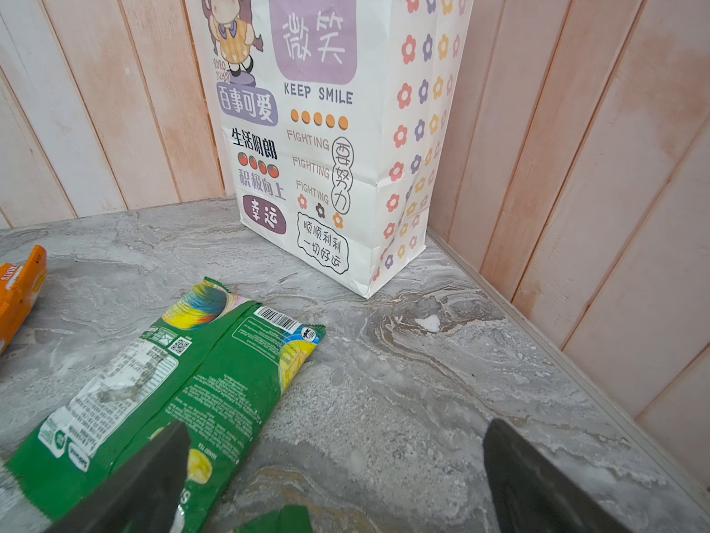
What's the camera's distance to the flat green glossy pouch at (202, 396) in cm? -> Approx. 18.9 cm.
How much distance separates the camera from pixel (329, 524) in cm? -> Approx. 16.4 cm.
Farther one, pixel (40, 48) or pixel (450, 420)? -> Pixel (40, 48).
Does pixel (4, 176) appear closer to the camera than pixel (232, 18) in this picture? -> No.
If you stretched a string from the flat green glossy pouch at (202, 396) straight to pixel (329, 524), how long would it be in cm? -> Approx. 10.1 cm.
